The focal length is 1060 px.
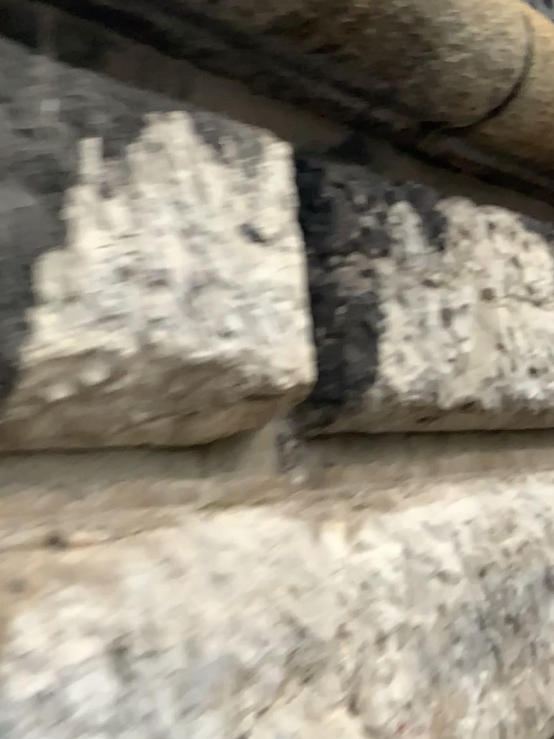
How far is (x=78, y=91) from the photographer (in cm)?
88

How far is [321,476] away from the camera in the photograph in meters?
1.23

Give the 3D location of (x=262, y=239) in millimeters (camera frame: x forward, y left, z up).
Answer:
(1068, 15, 131)

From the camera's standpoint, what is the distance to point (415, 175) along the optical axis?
58.9 inches

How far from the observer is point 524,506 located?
4.83 ft

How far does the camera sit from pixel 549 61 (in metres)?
1.50

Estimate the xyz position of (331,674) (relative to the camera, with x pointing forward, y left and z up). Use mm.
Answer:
(1049, -54, -302)

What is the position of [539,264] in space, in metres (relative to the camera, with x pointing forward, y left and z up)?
(1.66, -0.41, 0.16)

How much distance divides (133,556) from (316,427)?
1.28ft

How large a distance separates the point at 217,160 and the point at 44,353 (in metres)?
0.30

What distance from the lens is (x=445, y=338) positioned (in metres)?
1.38

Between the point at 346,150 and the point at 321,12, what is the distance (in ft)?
1.16

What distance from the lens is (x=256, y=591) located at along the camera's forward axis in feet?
3.22

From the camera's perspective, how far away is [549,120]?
5.15 feet

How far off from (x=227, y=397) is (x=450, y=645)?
45 centimetres

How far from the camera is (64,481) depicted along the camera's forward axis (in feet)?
3.06
